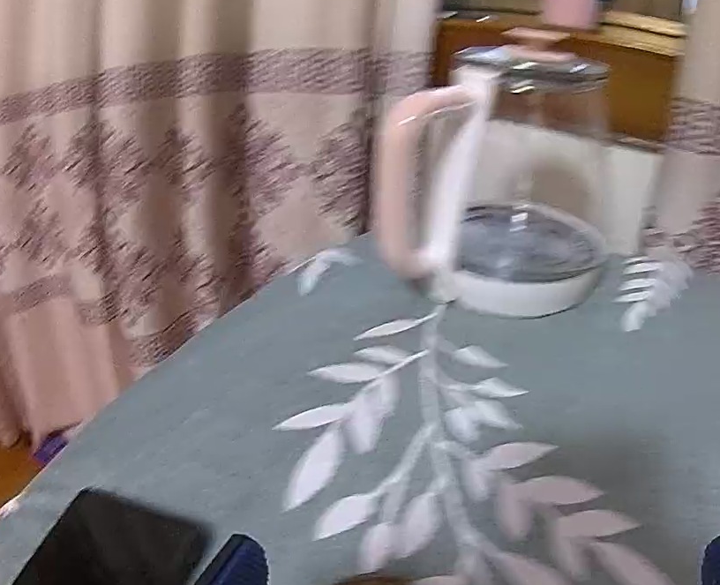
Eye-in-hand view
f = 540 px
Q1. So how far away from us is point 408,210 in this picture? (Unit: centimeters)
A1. 35.5 cm

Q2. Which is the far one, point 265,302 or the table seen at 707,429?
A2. point 265,302

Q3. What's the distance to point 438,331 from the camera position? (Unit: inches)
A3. 14.4 in

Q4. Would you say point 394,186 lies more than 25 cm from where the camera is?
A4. yes

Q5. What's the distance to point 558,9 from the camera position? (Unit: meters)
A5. 0.517 m

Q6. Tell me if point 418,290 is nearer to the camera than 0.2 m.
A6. no

